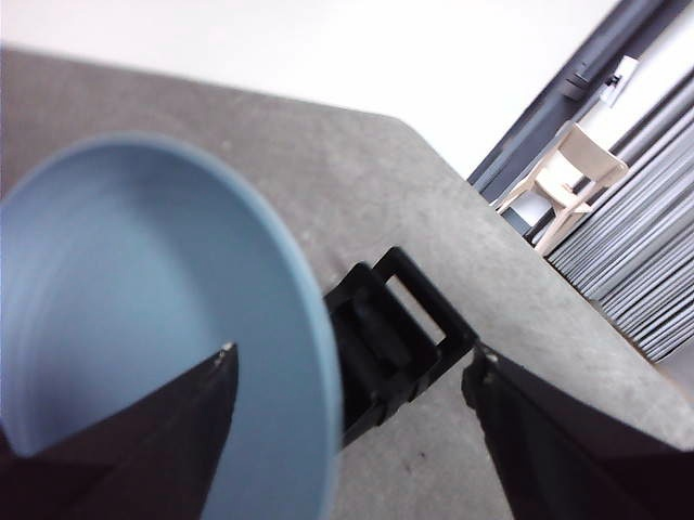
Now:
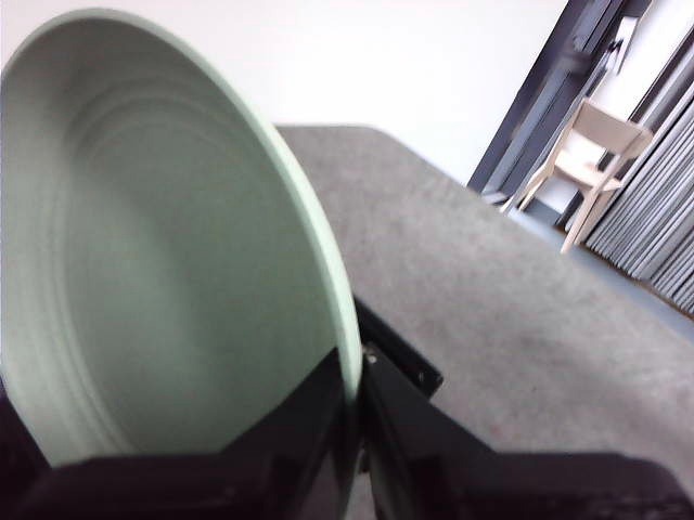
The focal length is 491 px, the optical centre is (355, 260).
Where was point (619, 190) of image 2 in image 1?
[588, 214]
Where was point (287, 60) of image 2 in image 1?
[350, 51]
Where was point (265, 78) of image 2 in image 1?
[328, 63]
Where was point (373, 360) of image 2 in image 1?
on the gripper
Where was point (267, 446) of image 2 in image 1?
on the gripper
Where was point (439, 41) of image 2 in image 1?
[473, 55]
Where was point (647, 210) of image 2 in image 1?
[609, 237]
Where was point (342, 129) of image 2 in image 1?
[377, 119]
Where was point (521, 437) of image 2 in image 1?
hidden
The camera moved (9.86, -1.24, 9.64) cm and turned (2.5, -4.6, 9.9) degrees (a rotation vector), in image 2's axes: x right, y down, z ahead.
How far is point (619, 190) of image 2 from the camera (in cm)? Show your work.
Same point in image 1: (588, 214)
Lens distortion: small
Without the rotation = (588, 214) rotated by (-2.5, 4.6, -9.9) degrees = (627, 190)
Parallax in x = 627 - 619 = 8 px, too small to triangulate
Depth by eye ≈ 286.2 cm
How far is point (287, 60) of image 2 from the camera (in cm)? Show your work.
Same point in image 1: (350, 51)
Lens distortion: small
Without the rotation = (350, 51) rotated by (-2.5, 4.6, -9.9) degrees = (356, 76)
Parallax in x = 356 - 287 = 69 px
Pixels from centre = 356 - 355 = 1 px
Depth = (focal length × move right - pixels from centre × move ahead) / parallax = (491 × 9.86 - 1 × 9.64) / 69 = (4841.26 - 9.64) / 69 = 4831.62 / 69 = 70.0 cm
